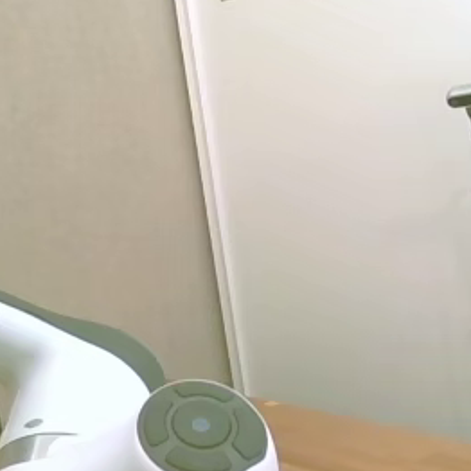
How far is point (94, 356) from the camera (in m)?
0.457
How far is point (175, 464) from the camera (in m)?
0.360
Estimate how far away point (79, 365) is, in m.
0.449
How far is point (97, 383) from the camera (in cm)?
44.2
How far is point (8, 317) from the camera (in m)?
0.442
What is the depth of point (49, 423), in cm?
41.5
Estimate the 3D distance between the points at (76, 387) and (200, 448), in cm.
11.1
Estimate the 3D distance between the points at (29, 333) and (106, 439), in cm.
10.8
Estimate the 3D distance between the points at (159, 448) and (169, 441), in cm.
0.7
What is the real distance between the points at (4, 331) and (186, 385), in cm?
13.0
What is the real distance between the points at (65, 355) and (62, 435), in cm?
6.3
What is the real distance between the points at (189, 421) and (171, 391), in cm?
2.4
